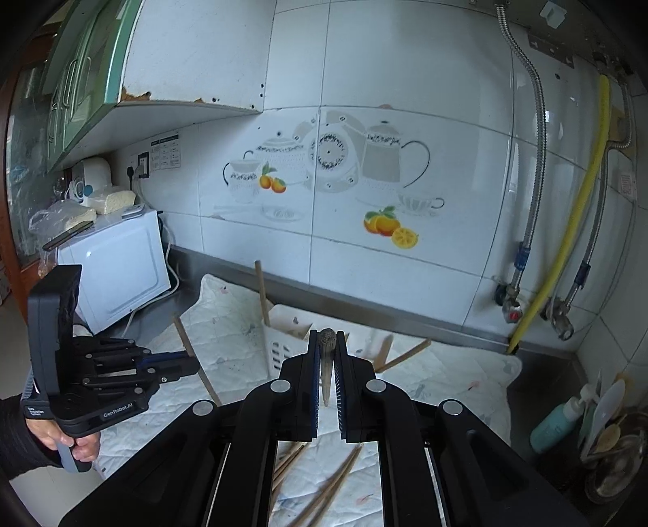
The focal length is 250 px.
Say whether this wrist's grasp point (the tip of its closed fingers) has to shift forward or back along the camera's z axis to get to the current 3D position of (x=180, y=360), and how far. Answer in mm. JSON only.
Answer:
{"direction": "forward", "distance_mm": 59}

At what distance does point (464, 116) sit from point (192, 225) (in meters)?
0.683

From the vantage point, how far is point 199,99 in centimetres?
27.0

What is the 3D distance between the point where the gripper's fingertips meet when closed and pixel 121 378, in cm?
16.5

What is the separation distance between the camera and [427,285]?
0.432 metres

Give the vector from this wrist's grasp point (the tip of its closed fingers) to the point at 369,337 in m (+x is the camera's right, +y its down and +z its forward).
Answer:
(0.071, 0.060, 0.249)

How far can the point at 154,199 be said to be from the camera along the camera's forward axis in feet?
2.153

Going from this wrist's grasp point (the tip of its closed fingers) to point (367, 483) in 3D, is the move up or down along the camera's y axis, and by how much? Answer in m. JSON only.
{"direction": "down", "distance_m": 0.262}

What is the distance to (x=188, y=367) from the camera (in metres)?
0.192

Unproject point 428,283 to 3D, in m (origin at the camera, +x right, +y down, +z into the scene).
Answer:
(0.193, 0.013, 0.429)

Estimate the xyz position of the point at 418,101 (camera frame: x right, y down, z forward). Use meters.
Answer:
(0.151, -0.277, 0.306)

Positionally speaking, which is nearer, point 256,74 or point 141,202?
point 256,74

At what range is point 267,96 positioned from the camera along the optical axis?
39.1cm

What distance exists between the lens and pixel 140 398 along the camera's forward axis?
130 millimetres

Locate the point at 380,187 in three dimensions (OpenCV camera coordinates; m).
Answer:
(0.096, -0.149, 0.396)

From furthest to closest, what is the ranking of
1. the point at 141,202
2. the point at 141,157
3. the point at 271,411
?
the point at 141,202
the point at 141,157
the point at 271,411

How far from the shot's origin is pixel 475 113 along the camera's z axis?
0.903 ft

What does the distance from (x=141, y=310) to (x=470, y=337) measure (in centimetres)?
82.5

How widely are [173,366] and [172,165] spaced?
62.3 centimetres

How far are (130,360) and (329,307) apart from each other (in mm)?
394

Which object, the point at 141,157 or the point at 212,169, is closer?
the point at 212,169

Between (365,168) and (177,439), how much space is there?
0.425 m

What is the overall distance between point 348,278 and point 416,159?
260 mm

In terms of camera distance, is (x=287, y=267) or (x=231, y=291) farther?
(x=231, y=291)

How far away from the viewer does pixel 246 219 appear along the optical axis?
534mm

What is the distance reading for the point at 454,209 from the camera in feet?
1.176

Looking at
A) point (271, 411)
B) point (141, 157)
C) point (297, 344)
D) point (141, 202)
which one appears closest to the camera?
point (271, 411)
